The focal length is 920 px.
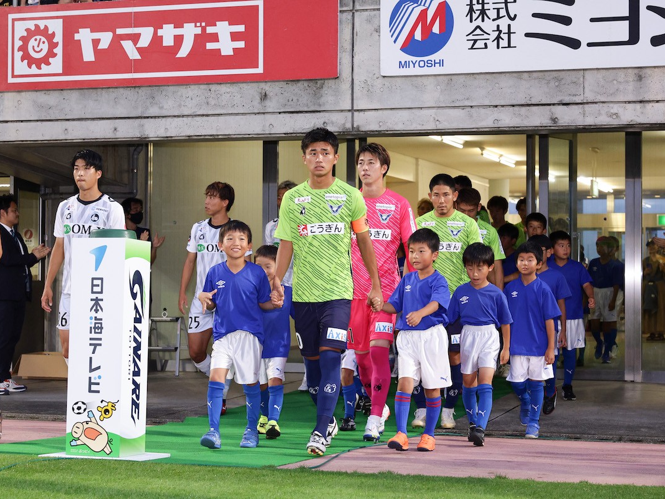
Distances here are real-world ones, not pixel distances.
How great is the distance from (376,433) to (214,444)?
1174mm

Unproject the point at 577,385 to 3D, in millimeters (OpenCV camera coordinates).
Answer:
(2720, 1505, 10222)

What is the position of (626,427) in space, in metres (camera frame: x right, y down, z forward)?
(2.31, 1.40, 7.22)

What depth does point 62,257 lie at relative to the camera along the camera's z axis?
7.64 meters

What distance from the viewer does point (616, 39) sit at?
336 inches

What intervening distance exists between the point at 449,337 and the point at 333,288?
1502 mm

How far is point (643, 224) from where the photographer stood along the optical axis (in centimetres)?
1048

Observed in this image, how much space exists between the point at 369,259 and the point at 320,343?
2.18 feet

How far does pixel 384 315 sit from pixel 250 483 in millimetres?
2041

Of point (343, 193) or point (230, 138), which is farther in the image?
point (230, 138)

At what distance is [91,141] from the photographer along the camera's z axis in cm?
988

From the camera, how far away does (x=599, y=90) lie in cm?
861

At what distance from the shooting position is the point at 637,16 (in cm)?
845

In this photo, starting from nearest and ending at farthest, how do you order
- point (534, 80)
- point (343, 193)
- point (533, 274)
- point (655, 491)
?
point (655, 491) → point (343, 193) → point (533, 274) → point (534, 80)

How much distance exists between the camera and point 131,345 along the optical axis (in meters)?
5.58

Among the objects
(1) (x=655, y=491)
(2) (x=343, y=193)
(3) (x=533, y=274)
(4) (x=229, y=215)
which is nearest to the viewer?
(1) (x=655, y=491)

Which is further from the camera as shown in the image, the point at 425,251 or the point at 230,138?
the point at 230,138

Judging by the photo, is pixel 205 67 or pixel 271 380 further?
pixel 205 67

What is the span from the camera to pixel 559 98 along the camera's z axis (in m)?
8.70

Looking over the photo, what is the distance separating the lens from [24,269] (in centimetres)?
1036

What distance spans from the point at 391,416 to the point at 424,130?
284 centimetres

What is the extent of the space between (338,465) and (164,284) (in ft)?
23.8

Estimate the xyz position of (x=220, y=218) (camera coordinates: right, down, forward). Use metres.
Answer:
(-1.05, -0.29, 8.68)
